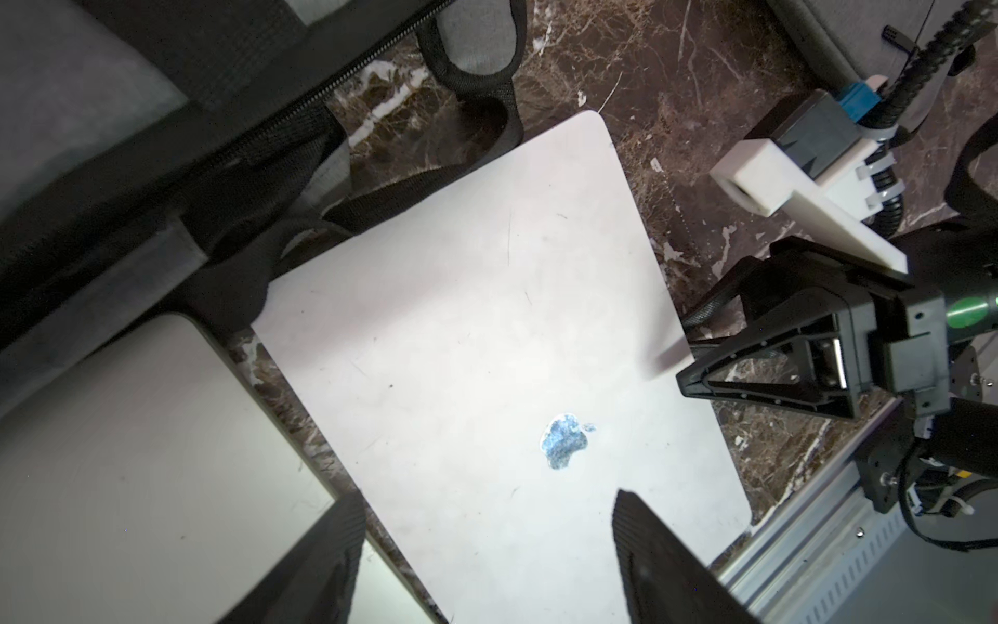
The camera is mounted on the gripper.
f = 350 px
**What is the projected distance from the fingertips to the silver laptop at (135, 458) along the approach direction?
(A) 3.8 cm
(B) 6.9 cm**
(A) 3.8 cm

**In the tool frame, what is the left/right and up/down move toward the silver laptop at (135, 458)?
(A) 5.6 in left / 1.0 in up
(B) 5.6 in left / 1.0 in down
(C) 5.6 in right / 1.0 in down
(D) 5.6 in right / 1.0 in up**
(B) 5.6 in left / 1.0 in down

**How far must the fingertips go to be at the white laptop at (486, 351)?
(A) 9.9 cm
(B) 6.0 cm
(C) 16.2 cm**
(A) 9.9 cm

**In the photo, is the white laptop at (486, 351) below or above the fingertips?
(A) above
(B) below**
(A) above

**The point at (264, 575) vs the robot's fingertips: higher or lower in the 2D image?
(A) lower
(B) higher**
(A) lower

